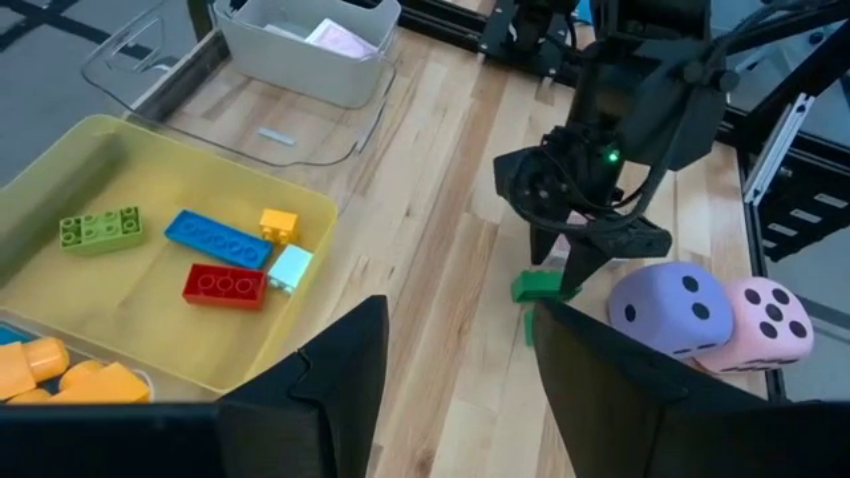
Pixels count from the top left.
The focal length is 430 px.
**Compute the distance between the fingertips and the larger green brick at (x=96, y=234). Use centimeters. Number only.**
41.8

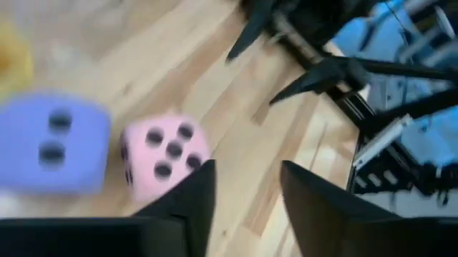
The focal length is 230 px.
**Compute the distance between the fingertips and the die at (x=54, y=128). Use centimeters. Number only.**
17.5

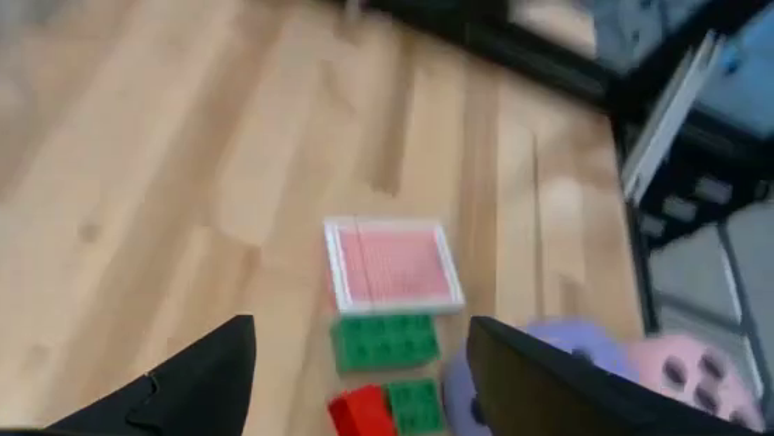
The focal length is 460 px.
**Compute the distance between the fingertips and the pink-backed card. Use centimeters. Number only.**
19.7

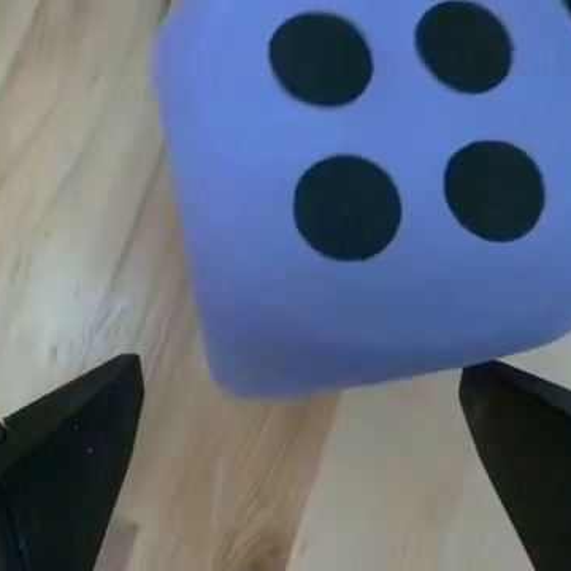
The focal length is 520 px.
**Compute the distance between the fingertips and the die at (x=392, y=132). Use centimeters. Number only.**
5.3

